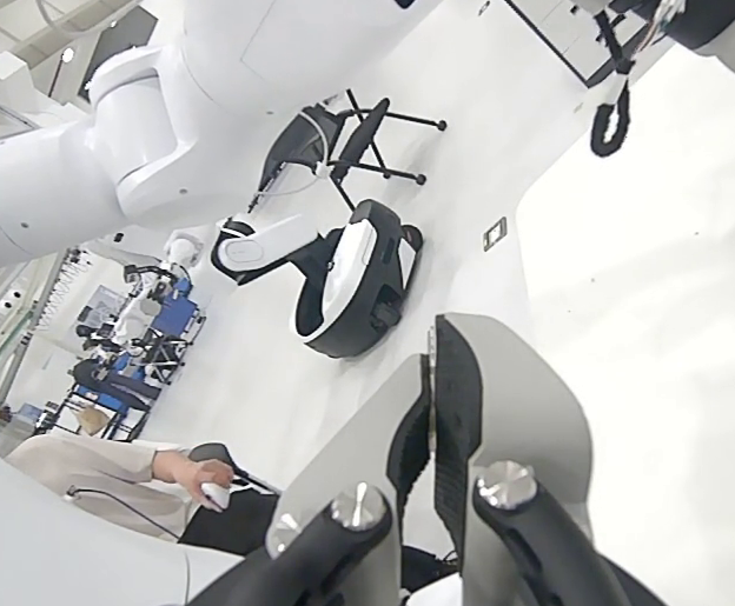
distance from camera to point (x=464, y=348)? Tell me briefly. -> Point (x=464, y=348) appears at a camera distance of 11 cm.
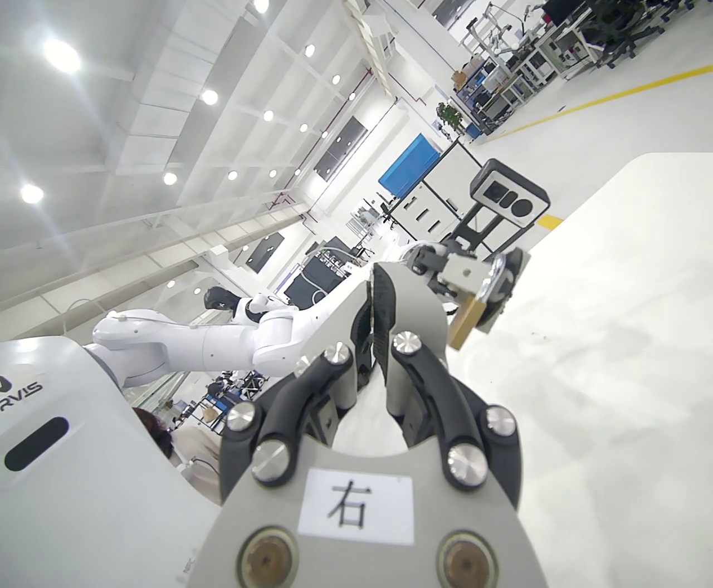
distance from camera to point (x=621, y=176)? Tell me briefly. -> Point (x=621, y=176) appears at a camera distance of 44 cm.
